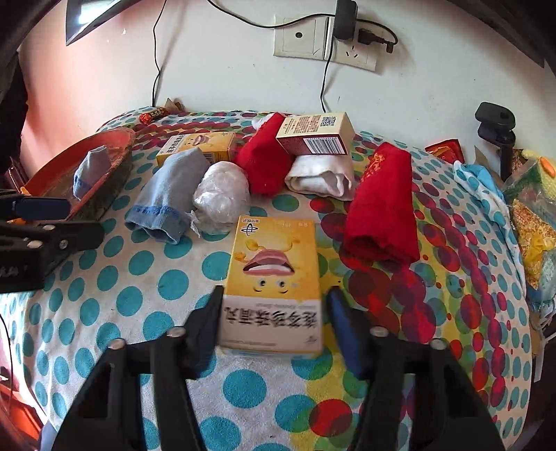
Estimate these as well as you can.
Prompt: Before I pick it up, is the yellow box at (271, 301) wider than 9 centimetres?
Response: no

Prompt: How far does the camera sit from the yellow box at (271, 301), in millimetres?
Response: 102 millimetres

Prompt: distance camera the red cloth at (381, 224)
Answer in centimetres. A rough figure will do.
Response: 13 centimetres

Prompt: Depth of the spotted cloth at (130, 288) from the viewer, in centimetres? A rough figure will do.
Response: 13 centimetres

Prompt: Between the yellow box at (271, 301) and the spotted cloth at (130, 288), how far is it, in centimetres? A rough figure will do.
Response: 11 centimetres

